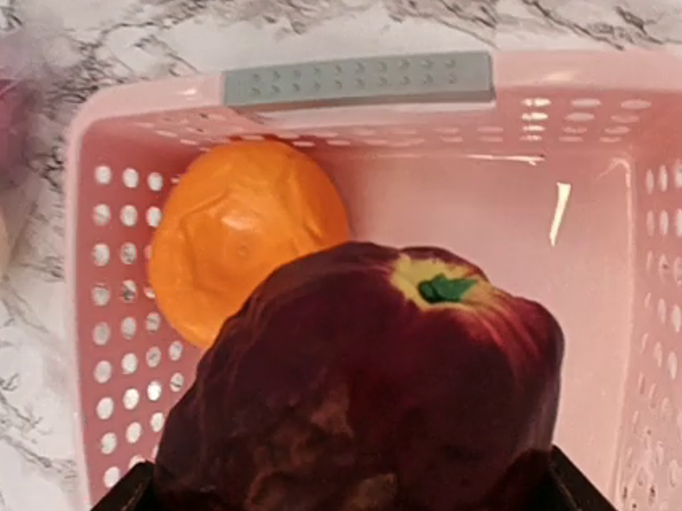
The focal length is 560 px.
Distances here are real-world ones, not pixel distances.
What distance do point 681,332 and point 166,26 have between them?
265mm

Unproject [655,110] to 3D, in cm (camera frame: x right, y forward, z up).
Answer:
(9.0, 13.8, 4.0)

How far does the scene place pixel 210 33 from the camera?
253 mm

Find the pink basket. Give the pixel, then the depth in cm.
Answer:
[108, 311], 19.8 cm

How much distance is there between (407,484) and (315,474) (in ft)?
0.040

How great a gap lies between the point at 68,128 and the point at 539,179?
248 millimetres

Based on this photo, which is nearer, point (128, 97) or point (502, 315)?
point (502, 315)

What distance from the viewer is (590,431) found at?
20.6 cm

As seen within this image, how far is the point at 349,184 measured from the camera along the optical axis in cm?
23.2

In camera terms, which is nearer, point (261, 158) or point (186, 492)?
point (186, 492)

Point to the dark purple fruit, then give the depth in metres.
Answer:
(366, 424), 0.070 metres

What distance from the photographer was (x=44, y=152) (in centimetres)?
28.9

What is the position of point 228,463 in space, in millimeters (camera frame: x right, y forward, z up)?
(-15, 72, -29)

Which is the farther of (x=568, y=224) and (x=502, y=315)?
(x=568, y=224)

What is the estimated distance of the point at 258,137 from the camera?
203 millimetres

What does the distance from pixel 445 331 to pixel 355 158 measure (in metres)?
0.160

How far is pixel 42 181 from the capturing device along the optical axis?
0.291 meters

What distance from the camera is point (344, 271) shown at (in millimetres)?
83

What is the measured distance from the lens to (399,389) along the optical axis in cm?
7.2
